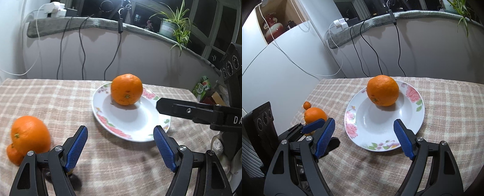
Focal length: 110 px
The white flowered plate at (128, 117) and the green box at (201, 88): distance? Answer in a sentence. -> As the crow flies, the white flowered plate at (128, 117) to the green box at (201, 88) is 79.5 cm.
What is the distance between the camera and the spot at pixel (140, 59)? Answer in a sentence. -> In camera coordinates, the spot at pixel (140, 59) has a depth of 50.2 cm.
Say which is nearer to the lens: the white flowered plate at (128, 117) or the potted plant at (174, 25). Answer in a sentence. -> Looking at the white flowered plate at (128, 117) and the potted plant at (174, 25), the camera sits closer to the white flowered plate.
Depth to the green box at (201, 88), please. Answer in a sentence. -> The image puts the green box at (201, 88) at a depth of 68.4 cm.
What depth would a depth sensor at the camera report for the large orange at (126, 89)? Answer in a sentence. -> From the look of it, the large orange at (126, 89) is 21.8 cm from the camera.
